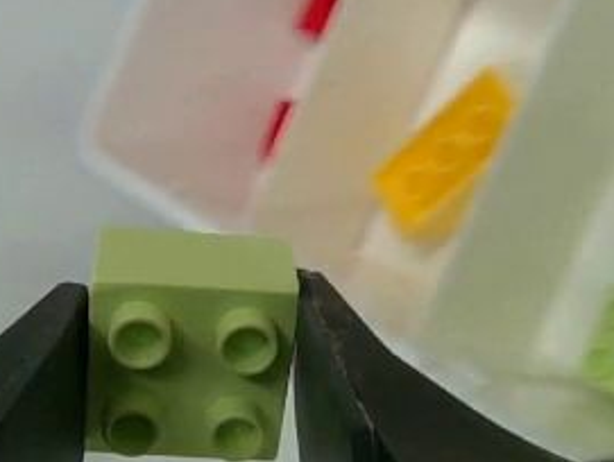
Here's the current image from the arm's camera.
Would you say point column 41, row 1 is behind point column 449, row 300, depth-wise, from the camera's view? Yes.
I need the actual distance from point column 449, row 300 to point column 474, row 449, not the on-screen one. 0.190m.
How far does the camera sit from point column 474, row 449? 0.080m.
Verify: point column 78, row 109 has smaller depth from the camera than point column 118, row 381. No.
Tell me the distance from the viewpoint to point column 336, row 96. 0.329m.
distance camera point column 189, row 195 0.385m.
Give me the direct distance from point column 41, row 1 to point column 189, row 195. 0.322m.
